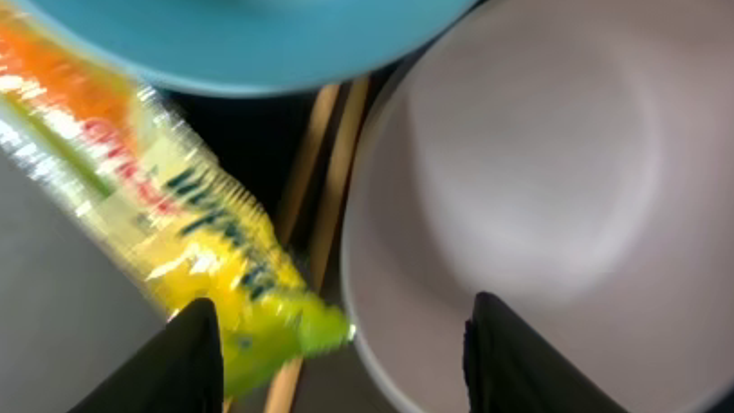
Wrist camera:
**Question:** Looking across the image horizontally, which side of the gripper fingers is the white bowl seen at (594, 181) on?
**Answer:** right

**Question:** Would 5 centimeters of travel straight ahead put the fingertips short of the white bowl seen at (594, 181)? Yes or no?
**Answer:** yes

